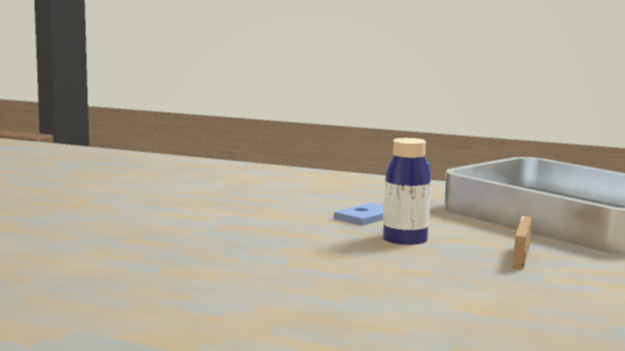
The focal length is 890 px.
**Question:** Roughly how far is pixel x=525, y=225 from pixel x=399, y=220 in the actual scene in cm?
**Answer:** 11 cm

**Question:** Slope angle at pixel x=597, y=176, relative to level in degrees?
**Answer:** 90°

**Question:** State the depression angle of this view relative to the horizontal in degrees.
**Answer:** 12°

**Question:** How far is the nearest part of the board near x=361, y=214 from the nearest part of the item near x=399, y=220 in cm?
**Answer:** 4 cm

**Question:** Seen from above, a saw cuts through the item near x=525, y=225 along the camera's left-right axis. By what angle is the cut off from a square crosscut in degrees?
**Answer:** 17°

